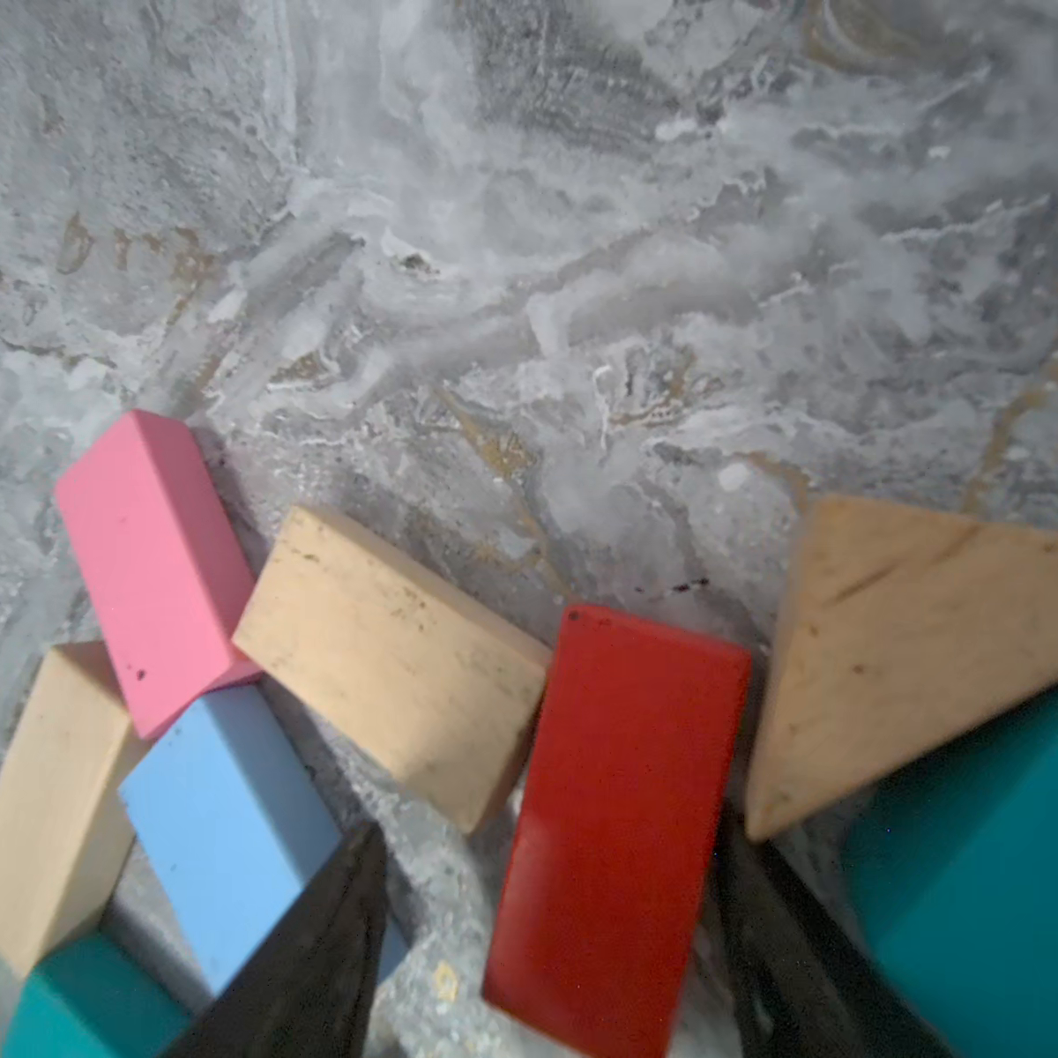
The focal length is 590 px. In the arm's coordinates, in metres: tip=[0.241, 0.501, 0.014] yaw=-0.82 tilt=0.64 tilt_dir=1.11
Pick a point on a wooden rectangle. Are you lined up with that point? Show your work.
Wooden rectangle: at (391, 659)
Going straight down, the gripper lands at: (559, 854)
Offset right in the image ≈ -0.025 m
Offset up in the image ≈ 0.029 m
Image right, in the arm's axes = (cos(yaw), sin(yaw)) = (cos(-0.82), sin(-0.82)) = (0.682, -0.731)
Image up, in the arm's axes = (-sin(yaw), cos(yaw)) = (0.731, 0.682)
Move = offset right · image right + offset up · image up = -0.025 · (0.682, -0.731) + 0.029 · (0.731, 0.682) = (0.004, 0.038) m
New position = tip + move = (0.241, 0.501) + (0.004, 0.038) = (0.245, 0.539) m
Distance to move = √(0.004² + 0.038²) = 0.038 m
Lined up (within 0.02 m)? 0.038 ≥ 0.02, so no
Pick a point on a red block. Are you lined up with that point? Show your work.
Red block: at (615, 825)
Going straight down, the gripper lands at: (559, 854)
Offset right in the image ≈ 0.012 m
Offset up in the image ≈ 0.011 m
Image right, in the arm's axes = (cos(yaw), sin(yaw)) = (cos(-0.82), sin(-0.82)) = (0.682, -0.731)
Image up, in the arm's axes = (-sin(yaw), cos(yaw)) = (0.731, 0.682)
Move = offset right · image right + offset up · image up = 0.012 · (0.682, -0.731) + 0.011 · (0.731, 0.682) = (0.016, -0.001) m
New position = tip + move = (0.241, 0.501) + (0.016, -0.001) = (0.257, 0.500) m
Distance to move = √(0.016² + (-0.001)²) = 0.016 m
Lined up (within 0.02 m)? 0.016 < 0.02, so yes
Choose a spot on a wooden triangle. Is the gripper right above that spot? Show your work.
Wooden triangle: at (927, 631)
Going straight down, the gripper lands at: (559, 854)
Offset right in the image ≈ 0.048 m
Offset up in the image ≈ 0.035 m
Image right, in the arm's axes = (cos(yaw), sin(yaw)) = (cos(-0.82), sin(-0.82)) = (0.682, -0.731)
Image up, in the arm's axes = (-sin(yaw), cos(yaw)) = (0.731, 0.682)
Move = offset right · image right + offset up · image up = 0.048 · (0.682, -0.731) + 0.035 · (0.731, 0.682) = (0.058, -0.011) m
New position = tip + move = (0.241, 0.501) + (0.058, -0.011) = (0.299, 0.490) m
Distance to move = √(0.058² + (-0.011)²) = 0.059 m
Lined up (within 0.02 m)? 0.059 ≥ 0.02, so no
